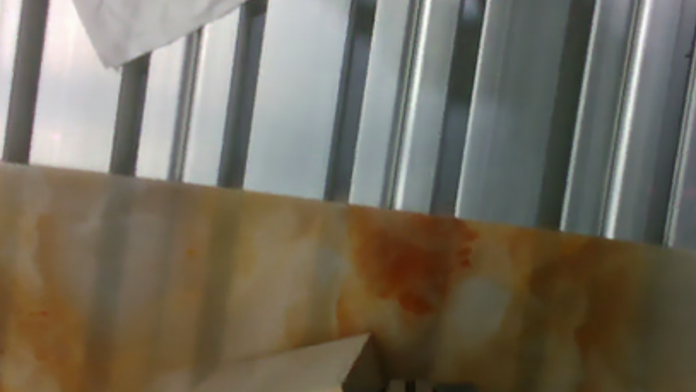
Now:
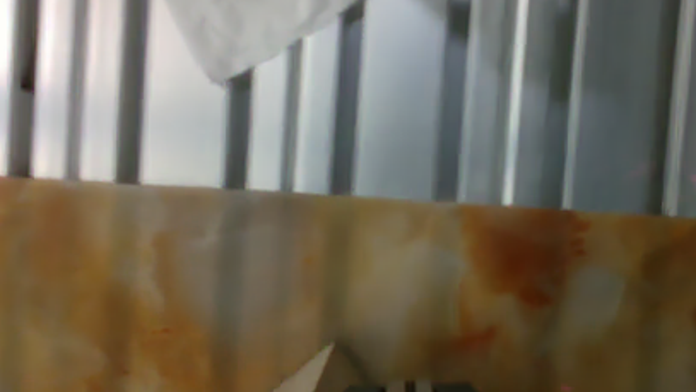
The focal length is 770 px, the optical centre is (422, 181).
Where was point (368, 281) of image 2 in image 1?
[251, 277]
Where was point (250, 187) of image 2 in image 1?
[138, 174]
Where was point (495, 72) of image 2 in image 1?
[393, 74]
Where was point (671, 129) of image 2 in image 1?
[568, 143]
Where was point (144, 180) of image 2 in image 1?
[33, 160]
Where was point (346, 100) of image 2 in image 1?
[241, 92]
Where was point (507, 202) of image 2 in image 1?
[397, 207]
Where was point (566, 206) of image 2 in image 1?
[457, 214]
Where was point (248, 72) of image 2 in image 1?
[145, 58]
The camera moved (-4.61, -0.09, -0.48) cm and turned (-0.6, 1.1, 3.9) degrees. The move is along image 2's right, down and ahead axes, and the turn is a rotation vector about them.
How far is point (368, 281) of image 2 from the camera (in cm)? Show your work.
Same point in image 1: (251, 277)
Lens distortion: small
With the camera's turn undone = (251, 277) rotated by (0.6, -1.1, -3.9) degrees = (242, 281)
Parallax in x = 242 - 368 = -126 px
Pixels from centre = 242 - 422 = -180 px
Depth = (focal length · move right - pixels from centre · move ahead) / parallax = (770 · (-4.61) - (-180) · (-0.48)) / (-126) = (-3549.7 - 86.4) / (-126) = -3636.1 / (-126) = 28.9 cm
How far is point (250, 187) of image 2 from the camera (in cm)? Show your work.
Same point in image 1: (138, 174)
Lens distortion: small
With the camera's turn undone = (138, 174) rotated by (0.6, -1.1, -3.9) degrees = (121, 186)
Parallax in x = 121 - 250 = -129 px
Pixels from centre = 121 - 422 = -301 px
Depth = (focal length · move right - pixels from centre · move ahead) / parallax = (770 · (-4.61) - (-301) · (-0.48)) / (-129) = (-3549.7 - 144.48) / (-129) = -3694.18 / (-129) = 28.6 cm
